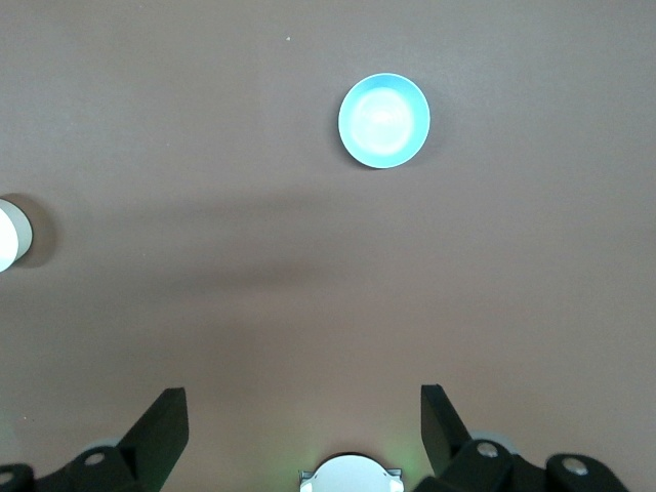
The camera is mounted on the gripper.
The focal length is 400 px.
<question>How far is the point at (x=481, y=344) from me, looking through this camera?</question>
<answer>64.2 centimeters</answer>
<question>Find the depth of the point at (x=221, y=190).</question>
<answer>58.9 centimeters</answer>
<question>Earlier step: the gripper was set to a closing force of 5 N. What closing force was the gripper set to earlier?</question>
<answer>5 N</answer>
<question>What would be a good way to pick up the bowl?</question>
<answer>Lower one finger inside the bowl and the other outside, then pinch the rim gently.</answer>
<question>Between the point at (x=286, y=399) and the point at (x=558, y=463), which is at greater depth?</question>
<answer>The point at (x=286, y=399)</answer>
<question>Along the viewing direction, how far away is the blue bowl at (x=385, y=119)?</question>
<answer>55.3 centimeters</answer>
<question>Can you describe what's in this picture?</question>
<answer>A light blue bowl sits on a plain greyish-brown surface, with a white round object partly visible at the left edge and black gripper fingers and a white rounded part at the bottom.</answer>
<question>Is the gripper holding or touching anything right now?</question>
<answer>No, the fingers are open and don't appear to be holding or touching any object.</answer>
